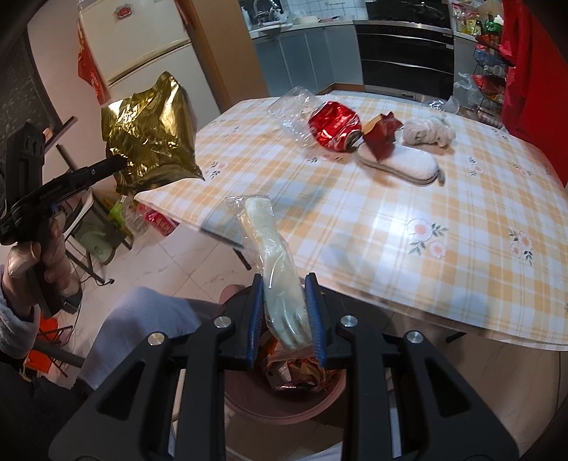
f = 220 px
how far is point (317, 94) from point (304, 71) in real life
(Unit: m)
0.312
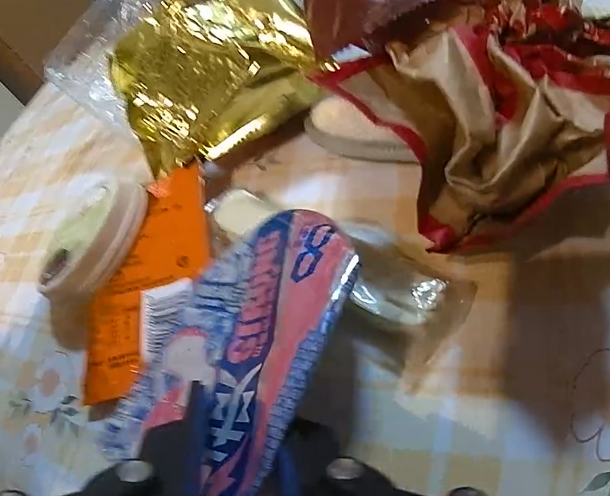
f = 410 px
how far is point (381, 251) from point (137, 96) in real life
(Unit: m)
0.168
